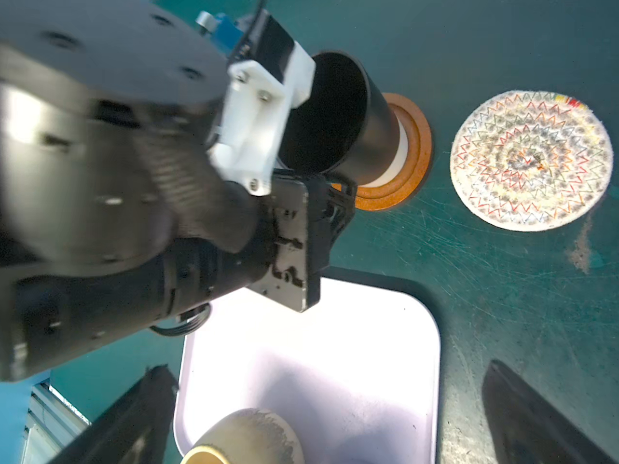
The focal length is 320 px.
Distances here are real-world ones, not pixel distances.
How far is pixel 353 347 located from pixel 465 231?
5.61 inches

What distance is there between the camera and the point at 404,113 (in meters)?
0.298

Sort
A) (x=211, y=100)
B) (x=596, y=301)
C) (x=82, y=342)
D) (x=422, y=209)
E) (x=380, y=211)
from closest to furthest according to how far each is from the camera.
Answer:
(x=211, y=100), (x=82, y=342), (x=596, y=301), (x=422, y=209), (x=380, y=211)

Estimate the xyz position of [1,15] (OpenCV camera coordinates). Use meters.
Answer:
(-0.060, -0.040, 0.062)

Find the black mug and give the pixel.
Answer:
(355,130)

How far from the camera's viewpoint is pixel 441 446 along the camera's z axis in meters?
0.272

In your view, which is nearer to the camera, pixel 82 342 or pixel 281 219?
pixel 82 342

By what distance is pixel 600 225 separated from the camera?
22.2 centimetres

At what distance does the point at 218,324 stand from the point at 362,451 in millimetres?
209

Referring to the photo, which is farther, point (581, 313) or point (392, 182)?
point (392, 182)

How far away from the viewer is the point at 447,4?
288 millimetres

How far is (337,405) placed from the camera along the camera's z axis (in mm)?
323

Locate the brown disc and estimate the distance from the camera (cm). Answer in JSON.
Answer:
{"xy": [418, 150], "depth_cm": 28.6}

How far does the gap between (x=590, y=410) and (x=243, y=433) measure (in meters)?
0.258

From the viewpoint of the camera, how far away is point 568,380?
0.229 metres

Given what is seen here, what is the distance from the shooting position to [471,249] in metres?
0.267

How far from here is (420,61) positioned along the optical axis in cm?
29.9

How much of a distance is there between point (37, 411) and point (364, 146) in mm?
809

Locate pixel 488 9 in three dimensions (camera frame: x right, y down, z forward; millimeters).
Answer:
(161, -187, 268)
